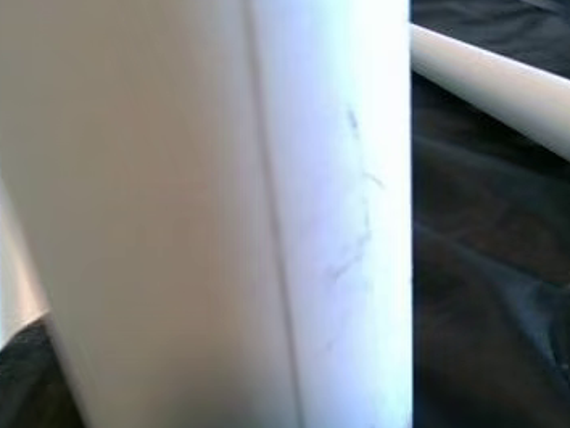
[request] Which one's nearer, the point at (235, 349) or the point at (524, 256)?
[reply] The point at (235, 349).
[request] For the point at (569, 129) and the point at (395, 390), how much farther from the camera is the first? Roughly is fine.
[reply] 248 mm.
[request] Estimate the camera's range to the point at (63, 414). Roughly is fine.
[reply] 66 mm.
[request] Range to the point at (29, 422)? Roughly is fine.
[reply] 63 mm.
